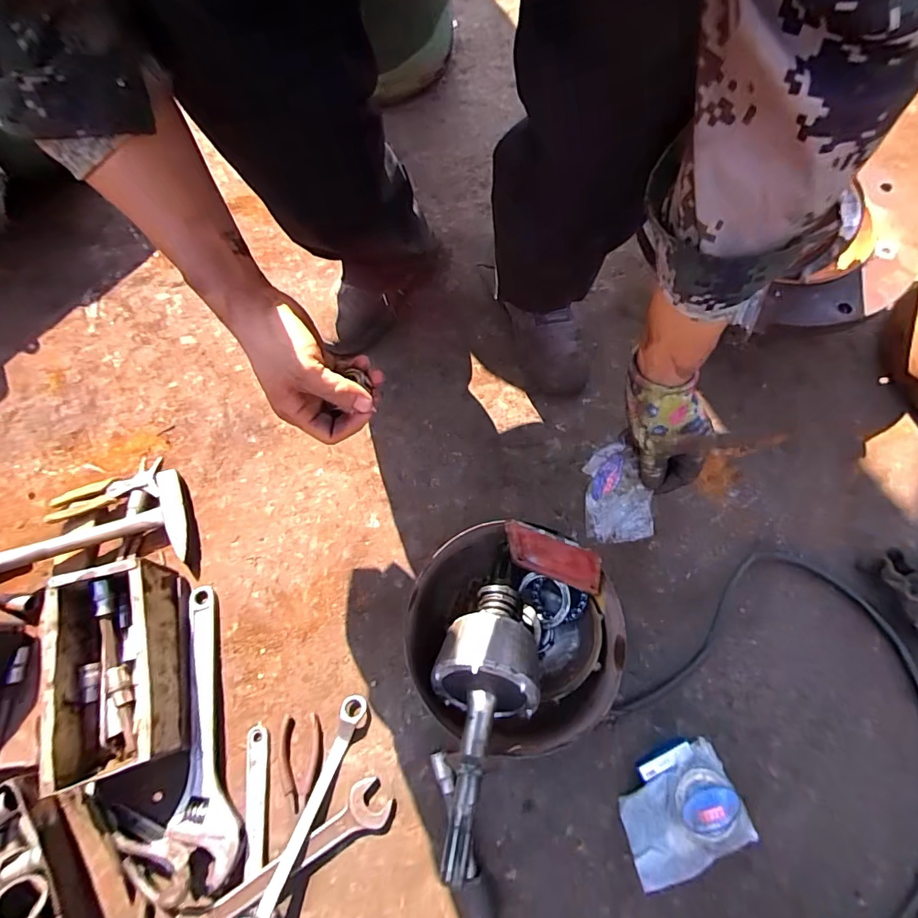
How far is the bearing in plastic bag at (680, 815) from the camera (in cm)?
47.8
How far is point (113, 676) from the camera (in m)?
0.480
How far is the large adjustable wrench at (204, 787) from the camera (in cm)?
52.4
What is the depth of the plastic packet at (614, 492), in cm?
52.0
